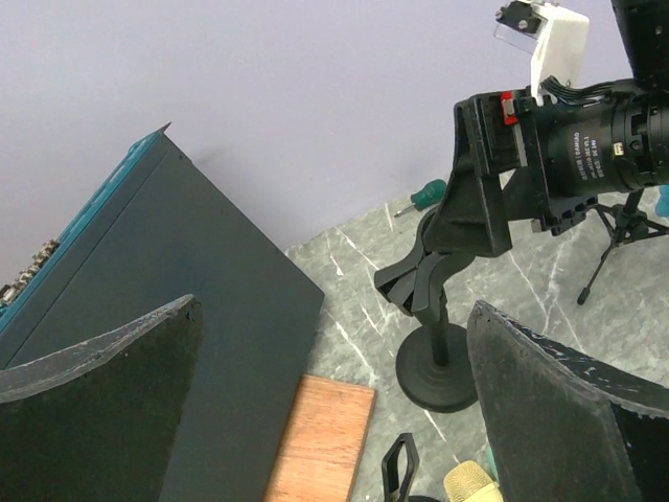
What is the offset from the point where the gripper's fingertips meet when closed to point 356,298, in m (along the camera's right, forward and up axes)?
(0.032, 0.484, -0.048)

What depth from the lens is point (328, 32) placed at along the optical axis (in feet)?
1.78

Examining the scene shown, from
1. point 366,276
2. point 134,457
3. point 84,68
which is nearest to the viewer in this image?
point 134,457

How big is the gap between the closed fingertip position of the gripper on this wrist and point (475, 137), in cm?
16.9

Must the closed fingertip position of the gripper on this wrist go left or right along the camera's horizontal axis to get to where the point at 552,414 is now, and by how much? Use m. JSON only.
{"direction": "right", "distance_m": 0.044}

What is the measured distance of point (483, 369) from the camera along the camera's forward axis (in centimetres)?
13.0

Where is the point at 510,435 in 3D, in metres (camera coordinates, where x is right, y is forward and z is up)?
(0.044, 0.110, -0.046)

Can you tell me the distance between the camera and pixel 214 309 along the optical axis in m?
0.46

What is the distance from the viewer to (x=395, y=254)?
67.0cm

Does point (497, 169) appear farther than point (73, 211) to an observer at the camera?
No

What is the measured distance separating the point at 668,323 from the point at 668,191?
181 mm

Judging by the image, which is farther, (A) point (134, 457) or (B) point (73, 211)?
(B) point (73, 211)

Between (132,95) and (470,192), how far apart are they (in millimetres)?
400

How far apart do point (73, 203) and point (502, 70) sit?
2.035ft

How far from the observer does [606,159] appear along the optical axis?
0.25 metres

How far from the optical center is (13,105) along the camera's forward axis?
0.47 meters

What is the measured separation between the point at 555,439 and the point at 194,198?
43.6 cm

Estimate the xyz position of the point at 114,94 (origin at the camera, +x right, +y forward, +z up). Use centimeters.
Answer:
(-23.9, 49.9, 17.0)

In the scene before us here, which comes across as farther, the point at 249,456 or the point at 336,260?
the point at 336,260

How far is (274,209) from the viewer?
0.67m

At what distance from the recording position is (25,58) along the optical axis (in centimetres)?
45.0

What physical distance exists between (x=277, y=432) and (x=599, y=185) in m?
0.40

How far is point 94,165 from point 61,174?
0.04 meters

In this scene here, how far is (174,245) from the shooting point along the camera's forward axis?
43.8 cm

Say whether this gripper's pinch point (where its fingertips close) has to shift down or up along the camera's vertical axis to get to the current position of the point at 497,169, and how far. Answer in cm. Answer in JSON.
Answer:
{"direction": "up", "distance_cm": 6.8}

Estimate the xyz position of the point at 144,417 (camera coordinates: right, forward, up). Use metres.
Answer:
(-0.044, 0.107, -0.039)

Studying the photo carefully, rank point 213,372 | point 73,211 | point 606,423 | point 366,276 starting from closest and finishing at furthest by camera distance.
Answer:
point 606,423 → point 213,372 → point 73,211 → point 366,276
